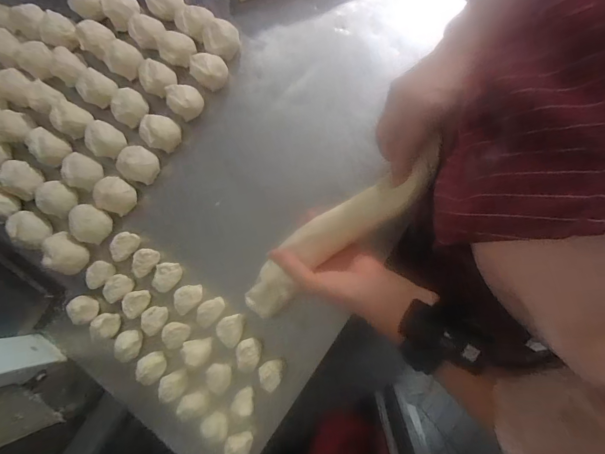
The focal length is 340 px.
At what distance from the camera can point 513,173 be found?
0.19 metres

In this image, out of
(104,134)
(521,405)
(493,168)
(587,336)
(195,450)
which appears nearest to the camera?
(587,336)

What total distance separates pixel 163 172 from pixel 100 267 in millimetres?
156

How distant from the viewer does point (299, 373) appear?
0.44 m

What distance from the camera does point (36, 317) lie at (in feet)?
1.50

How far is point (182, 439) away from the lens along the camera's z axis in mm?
446

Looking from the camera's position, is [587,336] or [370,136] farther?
[370,136]

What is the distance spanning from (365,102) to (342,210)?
20.0 centimetres

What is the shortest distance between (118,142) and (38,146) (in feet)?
0.35

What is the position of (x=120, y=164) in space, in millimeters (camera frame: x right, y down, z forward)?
(-251, -86, 478)

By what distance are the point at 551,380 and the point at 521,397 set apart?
24mm

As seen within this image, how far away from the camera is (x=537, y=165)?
0.18 m

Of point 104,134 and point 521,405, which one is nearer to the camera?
point 521,405

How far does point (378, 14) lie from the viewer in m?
0.54

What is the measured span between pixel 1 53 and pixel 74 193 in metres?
0.26

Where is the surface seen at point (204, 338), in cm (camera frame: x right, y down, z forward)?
(-13.2, 15.0, 46.5)

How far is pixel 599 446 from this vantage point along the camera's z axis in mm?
171

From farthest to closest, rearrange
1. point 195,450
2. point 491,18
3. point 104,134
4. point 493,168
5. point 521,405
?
point 104,134 > point 195,450 > point 491,18 > point 521,405 > point 493,168

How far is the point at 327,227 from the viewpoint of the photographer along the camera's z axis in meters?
0.38

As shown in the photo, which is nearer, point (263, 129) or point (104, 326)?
point (104, 326)

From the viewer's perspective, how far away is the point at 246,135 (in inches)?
19.88

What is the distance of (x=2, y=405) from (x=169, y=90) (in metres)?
0.42

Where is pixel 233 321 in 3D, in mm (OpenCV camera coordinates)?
(-85, 116, 422)
